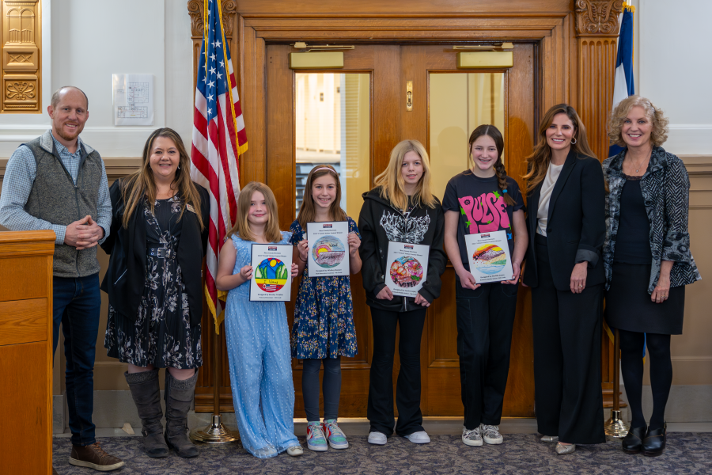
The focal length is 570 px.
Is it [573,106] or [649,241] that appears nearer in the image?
[649,241]

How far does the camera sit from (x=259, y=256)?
2951 millimetres

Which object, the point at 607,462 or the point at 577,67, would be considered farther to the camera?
the point at 577,67

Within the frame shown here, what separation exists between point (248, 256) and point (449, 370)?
5.16 feet

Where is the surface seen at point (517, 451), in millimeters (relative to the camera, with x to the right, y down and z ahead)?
(899, 1190, 3145)

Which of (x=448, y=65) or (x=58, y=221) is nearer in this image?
(x=58, y=221)

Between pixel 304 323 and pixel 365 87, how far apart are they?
5.23 feet

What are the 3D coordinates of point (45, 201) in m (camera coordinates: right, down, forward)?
(-1.53, -0.18, 2.78)

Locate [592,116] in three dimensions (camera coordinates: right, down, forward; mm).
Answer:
(1481, -756, 3547)

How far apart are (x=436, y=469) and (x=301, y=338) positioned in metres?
0.98

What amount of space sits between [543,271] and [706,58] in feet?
6.07

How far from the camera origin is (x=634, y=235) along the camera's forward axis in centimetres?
307

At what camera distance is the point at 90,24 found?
11.7 feet

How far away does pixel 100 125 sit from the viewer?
11.7 feet

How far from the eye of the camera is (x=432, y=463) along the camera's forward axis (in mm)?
2969

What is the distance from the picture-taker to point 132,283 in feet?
9.40

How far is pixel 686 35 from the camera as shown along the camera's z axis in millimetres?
3613

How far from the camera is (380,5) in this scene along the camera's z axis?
3.54 m

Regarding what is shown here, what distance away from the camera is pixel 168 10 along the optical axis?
3568mm

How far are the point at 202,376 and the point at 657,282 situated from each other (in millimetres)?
2683

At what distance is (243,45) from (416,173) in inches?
54.3
